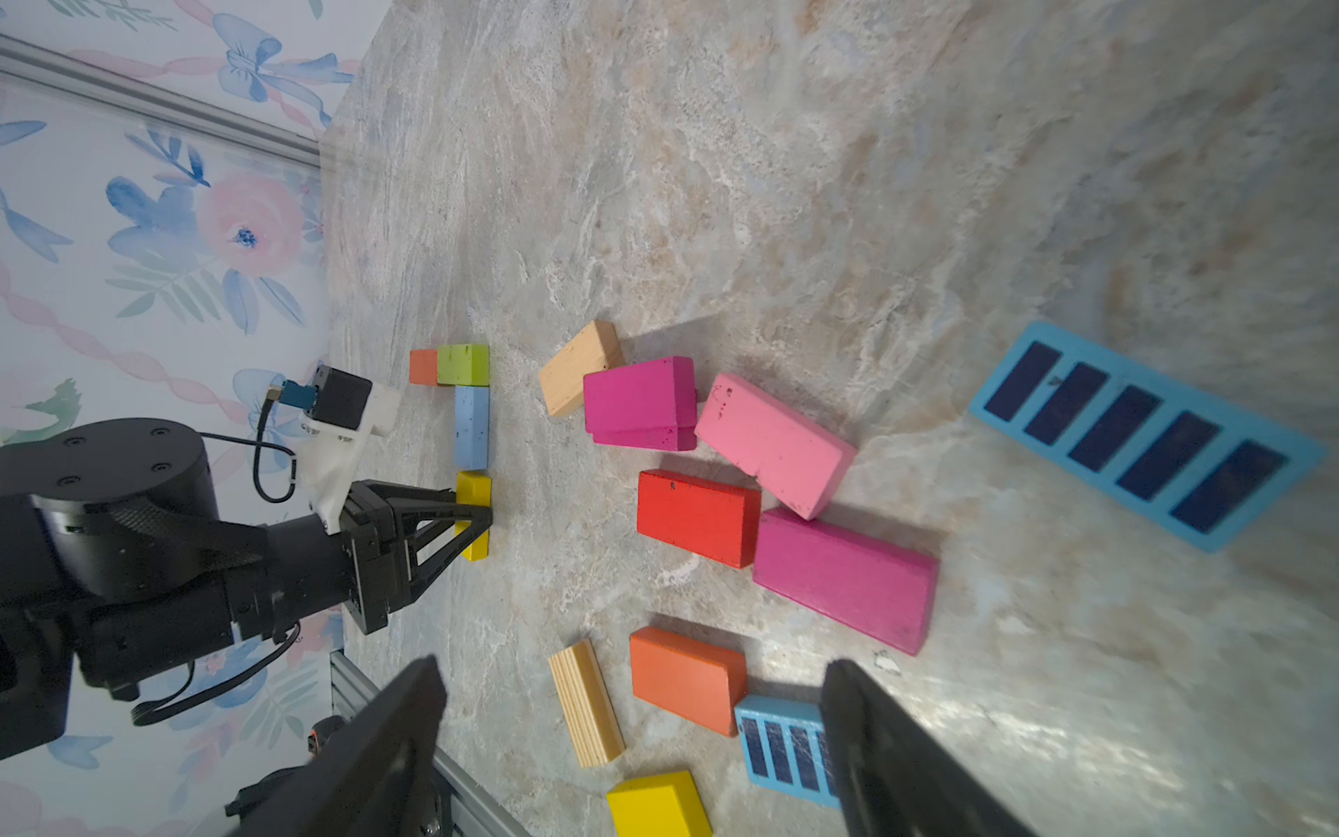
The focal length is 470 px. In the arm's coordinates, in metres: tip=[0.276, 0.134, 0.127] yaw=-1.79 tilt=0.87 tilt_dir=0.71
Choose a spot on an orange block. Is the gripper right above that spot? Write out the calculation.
Orange block: pixel (690, 675)
Going straight down, the gripper lands at: (840, 573)
Offset right in the image ≈ -0.069 m
Offset up in the image ≈ -0.058 m
Image right, in the arm's axes = (cos(yaw), sin(yaw)) = (cos(-1.79), sin(-1.79)) = (-0.217, -0.976)
Image up, in the arm's axes = (-sin(yaw), cos(yaw)) = (0.976, -0.217)
Move = offset right × image right + offset up × image up = -0.069 × (-0.217, -0.976) + (-0.058) × (0.976, -0.217) = (-0.042, 0.080) m
Target = tip + move = (0.276, 0.134) + (-0.042, 0.080) = (0.234, 0.214) m
Distance to move = √((-0.042)² + 0.080²) = 0.090 m
Lined up (within 0.02 m)? 0.090 ≥ 0.02, so no
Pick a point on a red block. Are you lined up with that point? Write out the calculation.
Red block: pixel (699, 515)
Going straight down, the gripper lands at: (840, 573)
Offset right in the image ≈ -0.062 m
Offset up in the image ≈ 0.012 m
Image right, in the arm's axes = (cos(yaw), sin(yaw)) = (cos(-1.79), sin(-1.79)) = (-0.217, -0.976)
Image up, in the arm's axes = (-sin(yaw), cos(yaw)) = (0.976, -0.217)
Move = offset right × image right + offset up × image up = -0.062 × (-0.217, -0.976) + 0.012 × (0.976, -0.217) = (0.025, 0.058) m
Target = tip + move = (0.276, 0.134) + (0.025, 0.058) = (0.301, 0.192) m
Distance to move = √(0.025² + 0.058²) = 0.063 m
Lined up (within 0.02 m)? 0.063 ≥ 0.02, so no
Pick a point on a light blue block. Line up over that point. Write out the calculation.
Light blue block: pixel (471, 396)
Going straight down, the gripper lands at: (840, 573)
Offset right in the image ≈ -0.276 m
Offset up in the image ≈ 0.069 m
Image right, in the arm's axes = (cos(yaw), sin(yaw)) = (cos(-1.79), sin(-1.79)) = (-0.217, -0.976)
Image up, in the arm's axes = (-sin(yaw), cos(yaw)) = (0.976, -0.217)
Move = offset right × image right + offset up × image up = -0.276 × (-0.217, -0.976) + 0.069 × (0.976, -0.217) = (0.127, 0.254) m
Target = tip + move = (0.276, 0.134) + (0.127, 0.254) = (0.403, 0.388) m
Distance to move = √(0.127² + 0.254²) = 0.284 m
Lined up before moving (within 0.02 m)? 0.284 ≥ 0.02, so no
